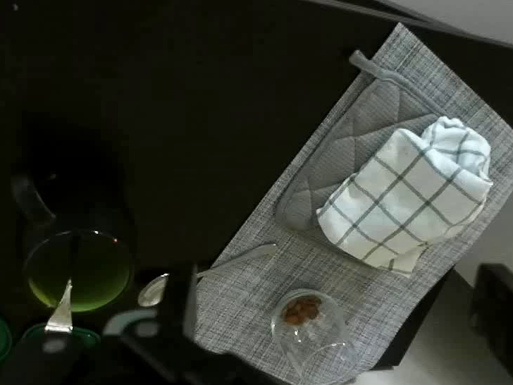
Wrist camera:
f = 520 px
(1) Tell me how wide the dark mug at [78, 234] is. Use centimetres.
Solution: Approximately 8.9 centimeters.
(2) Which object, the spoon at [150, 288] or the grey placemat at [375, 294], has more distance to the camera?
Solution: The grey placemat, I'd say.
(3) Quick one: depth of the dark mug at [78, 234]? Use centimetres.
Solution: I'd say 41.2 centimeters.
